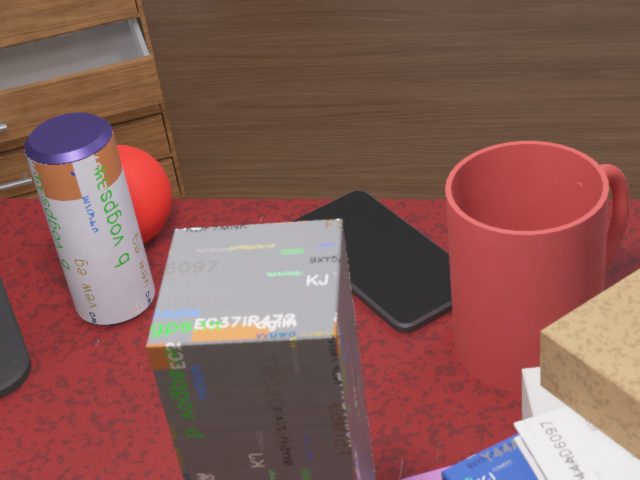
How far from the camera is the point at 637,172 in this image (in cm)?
200.7

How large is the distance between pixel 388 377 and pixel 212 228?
0.227 metres

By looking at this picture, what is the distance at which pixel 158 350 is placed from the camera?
17.03 inches

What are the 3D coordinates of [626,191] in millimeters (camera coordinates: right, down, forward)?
(178, -28, 666)

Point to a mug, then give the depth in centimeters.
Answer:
(526,265), 59.6 centimeters

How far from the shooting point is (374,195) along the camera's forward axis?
6.705 ft

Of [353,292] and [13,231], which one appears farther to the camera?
[13,231]

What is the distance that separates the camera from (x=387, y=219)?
2.574ft

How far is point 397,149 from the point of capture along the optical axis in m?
2.151

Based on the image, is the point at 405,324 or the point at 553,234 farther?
the point at 405,324

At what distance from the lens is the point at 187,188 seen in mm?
2130

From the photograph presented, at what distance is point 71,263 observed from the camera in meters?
0.710

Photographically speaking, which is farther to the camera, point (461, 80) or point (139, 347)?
point (461, 80)

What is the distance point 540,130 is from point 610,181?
1.521 metres

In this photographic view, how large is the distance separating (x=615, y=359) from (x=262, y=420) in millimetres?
138

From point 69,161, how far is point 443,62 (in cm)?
180.4

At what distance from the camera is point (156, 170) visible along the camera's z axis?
782 millimetres

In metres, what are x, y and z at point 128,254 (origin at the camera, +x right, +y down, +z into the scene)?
(-0.119, 0.009, 0.715)
